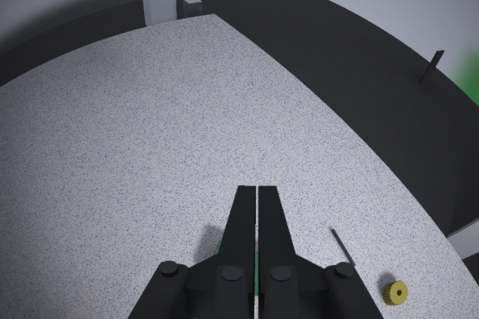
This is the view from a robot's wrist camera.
On the wrist cam picture, the driver bit is away from where the fingers aim, vertically, by 196 millimeters down.
Taken left-right from the claw, the spot at pixel (340, 242) is located 139 millimeters to the right.
For alignment with the gear, the direction of travel is right.
The axial distance from the jaws to the driver bit is 187 millimeters.
In the tool frame, the spot at pixel (414, 313) is offset from the fingertips by 283 millimeters to the right, 308 millimeters down and 82 millimeters forward.
